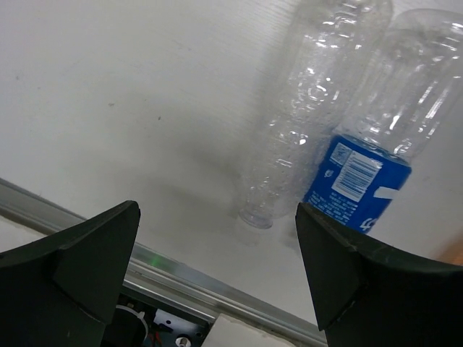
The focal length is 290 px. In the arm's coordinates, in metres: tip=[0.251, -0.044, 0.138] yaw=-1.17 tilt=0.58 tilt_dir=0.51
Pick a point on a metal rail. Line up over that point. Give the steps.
Metal rail: pixel (217, 285)
Where the gripper would land: (231, 153)
Error right in the picture ≈ -0.015 m
Error up in the picture ≈ -0.156 m
Picture right, in the arm's axes = (cos(yaw), sin(yaw)) = (cos(-1.17), sin(-1.17)) = (0.390, -0.921)
Picture up, in the arm's axes = (-sin(yaw), cos(yaw)) = (0.921, 0.390)
Move = error right × picture right + error up × picture up = -0.015 × (0.390, -0.921) + (-0.156) × (0.921, 0.390) = (-0.150, -0.047) m
Goal = tip + move = (0.251, -0.044) + (-0.150, -0.047) = (0.101, -0.091) m
Distance to move = √((-0.150)² + (-0.047)²) = 0.157 m
Lined up already (within 0.02 m)? 0.157 ≥ 0.02, so no
